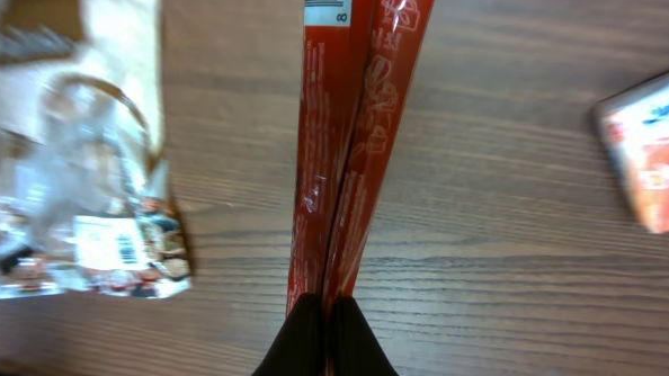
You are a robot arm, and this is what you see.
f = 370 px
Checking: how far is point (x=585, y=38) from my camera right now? 7.7 inches
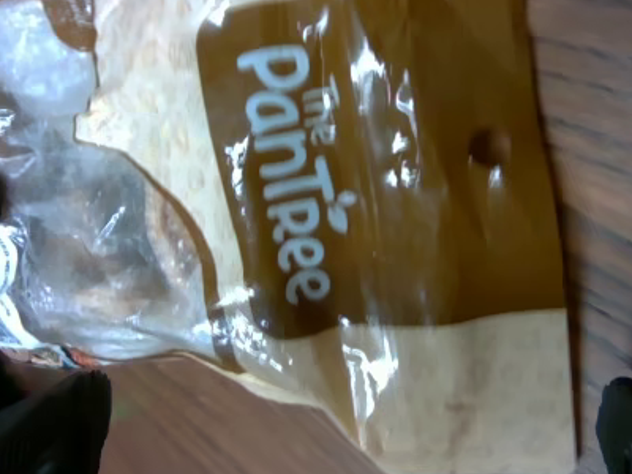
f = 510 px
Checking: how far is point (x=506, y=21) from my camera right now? 3.7 inches
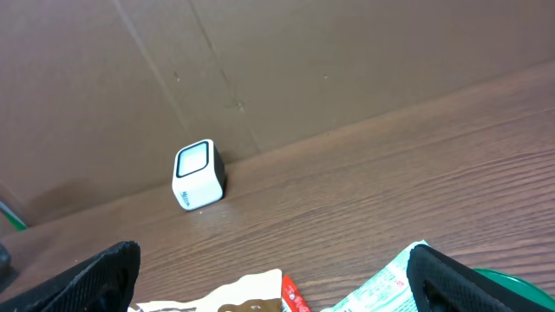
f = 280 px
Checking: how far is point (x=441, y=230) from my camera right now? 11.5 inches
